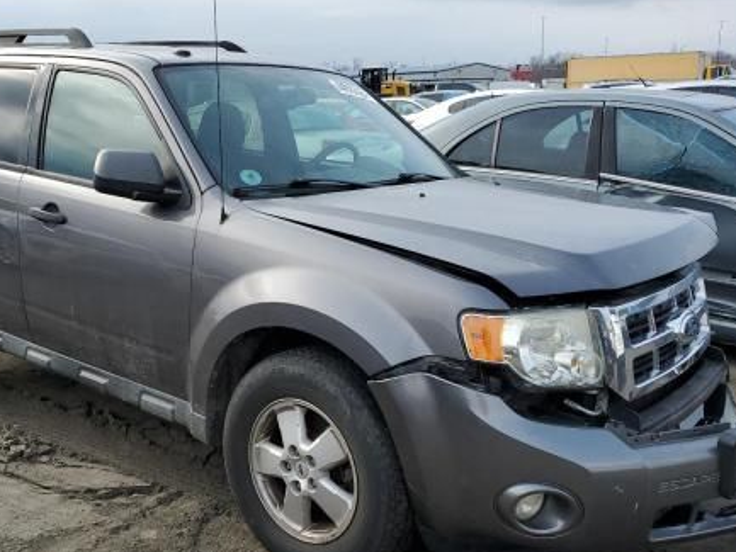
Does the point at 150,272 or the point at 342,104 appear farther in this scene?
the point at 342,104

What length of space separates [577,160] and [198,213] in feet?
10.9

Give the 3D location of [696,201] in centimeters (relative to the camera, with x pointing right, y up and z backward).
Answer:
(190, 43, -567)

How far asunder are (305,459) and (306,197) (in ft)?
3.33

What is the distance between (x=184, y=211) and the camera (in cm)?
355

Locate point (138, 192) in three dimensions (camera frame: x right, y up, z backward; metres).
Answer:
(-0.86, 0.31, -3.49)

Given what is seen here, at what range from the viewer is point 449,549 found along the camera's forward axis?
9.87ft

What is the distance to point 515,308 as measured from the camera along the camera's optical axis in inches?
112

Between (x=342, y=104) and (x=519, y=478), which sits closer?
(x=519, y=478)

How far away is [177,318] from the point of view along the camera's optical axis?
3.55 metres

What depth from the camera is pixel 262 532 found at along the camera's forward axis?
337cm

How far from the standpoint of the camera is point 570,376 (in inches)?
113

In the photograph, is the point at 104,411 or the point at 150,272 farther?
the point at 104,411

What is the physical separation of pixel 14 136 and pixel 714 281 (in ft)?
12.8

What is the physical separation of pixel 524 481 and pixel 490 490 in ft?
0.34

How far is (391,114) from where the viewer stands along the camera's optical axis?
4.80 meters

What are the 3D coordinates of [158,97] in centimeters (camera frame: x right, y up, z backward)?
(-84, 72, -379)

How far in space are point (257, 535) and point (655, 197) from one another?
347 cm

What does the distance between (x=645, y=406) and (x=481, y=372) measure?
688 millimetres

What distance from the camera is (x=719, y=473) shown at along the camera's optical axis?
9.47 feet

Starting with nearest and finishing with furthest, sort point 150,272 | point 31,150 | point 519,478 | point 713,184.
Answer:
point 519,478 < point 150,272 < point 31,150 < point 713,184

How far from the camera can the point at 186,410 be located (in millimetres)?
3636

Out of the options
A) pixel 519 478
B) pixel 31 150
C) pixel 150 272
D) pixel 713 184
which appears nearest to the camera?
pixel 519 478
